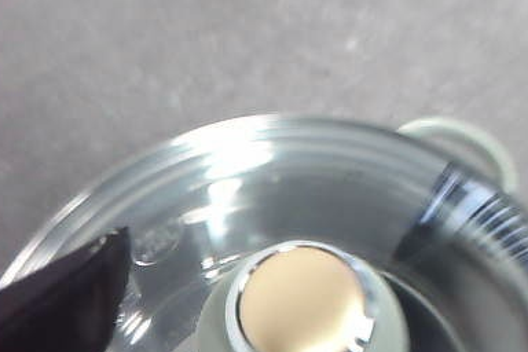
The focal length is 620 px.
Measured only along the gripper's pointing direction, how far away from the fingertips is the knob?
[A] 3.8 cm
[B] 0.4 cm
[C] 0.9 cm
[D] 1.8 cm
A
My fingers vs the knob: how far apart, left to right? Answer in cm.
1.2 cm to the left
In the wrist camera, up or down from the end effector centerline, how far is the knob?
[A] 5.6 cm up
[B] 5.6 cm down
B
